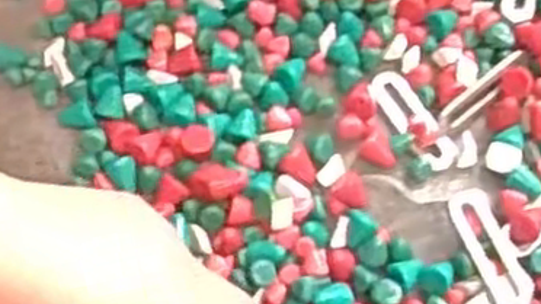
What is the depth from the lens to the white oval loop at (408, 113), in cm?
45.2
